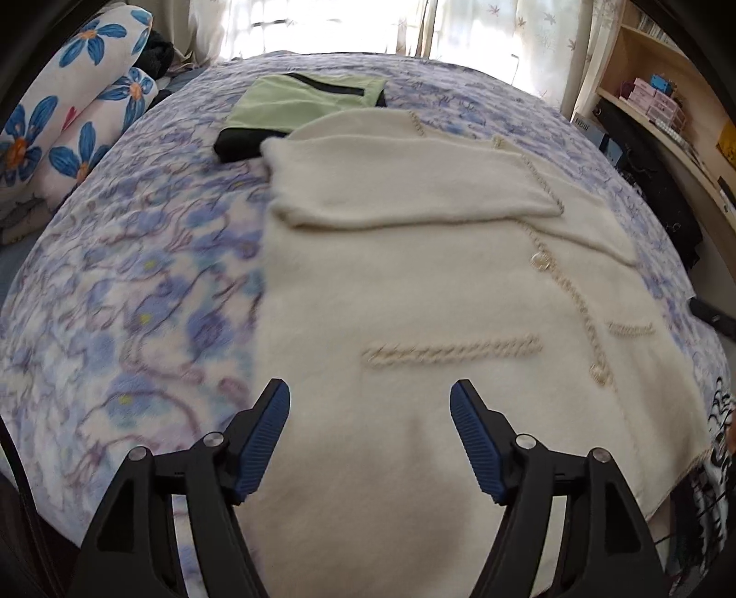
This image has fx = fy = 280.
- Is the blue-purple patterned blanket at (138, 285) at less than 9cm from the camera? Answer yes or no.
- no
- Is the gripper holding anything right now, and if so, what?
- Nothing; its jaws are open.
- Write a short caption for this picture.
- Robot gripper above clothes on a bed
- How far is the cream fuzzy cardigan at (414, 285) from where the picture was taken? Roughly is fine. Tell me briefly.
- Depth: 23cm.
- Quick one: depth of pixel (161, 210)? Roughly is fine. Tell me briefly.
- Roughly 28cm from the viewpoint.
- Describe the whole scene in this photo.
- A cream fuzzy garment with braided trim lies partly folded on a bed with a blue and purple patterned cover, with a folded light green and black cloth item behind it. Pillows with blue flowers are on the left, and bright curtained windows are at the back. On the right is a wooden shelf with small boxes and other items, and two black gripper fingers with blue pads reach in from the bottom.
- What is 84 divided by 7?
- 84 divided by 7 is 12.
